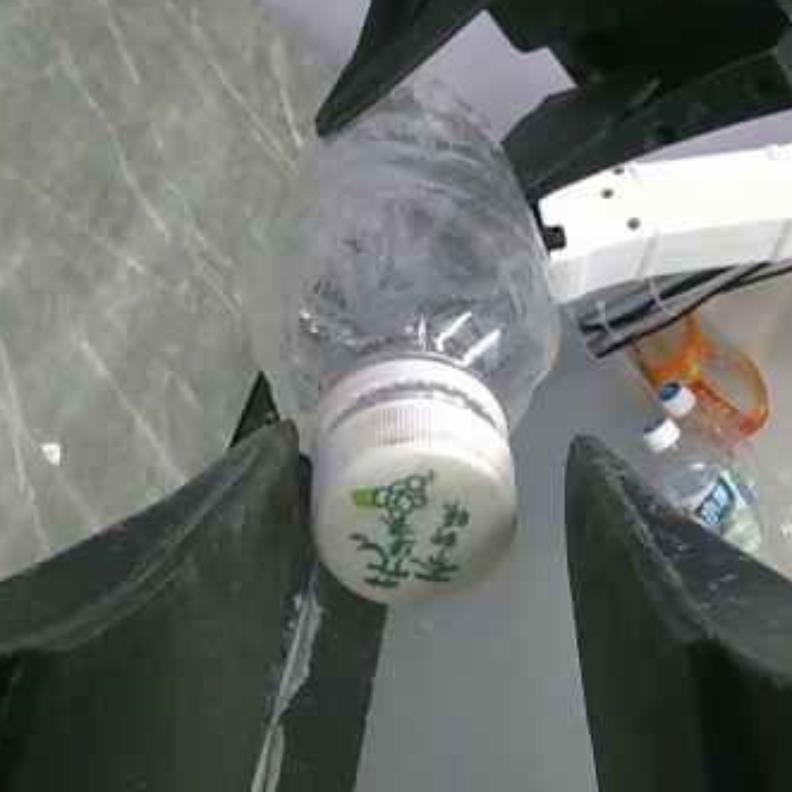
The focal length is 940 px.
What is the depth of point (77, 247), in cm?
43.9
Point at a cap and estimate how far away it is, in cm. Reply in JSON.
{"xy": [415, 506], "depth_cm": 13.1}
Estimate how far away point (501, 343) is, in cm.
17.3
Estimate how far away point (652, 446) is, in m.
0.82
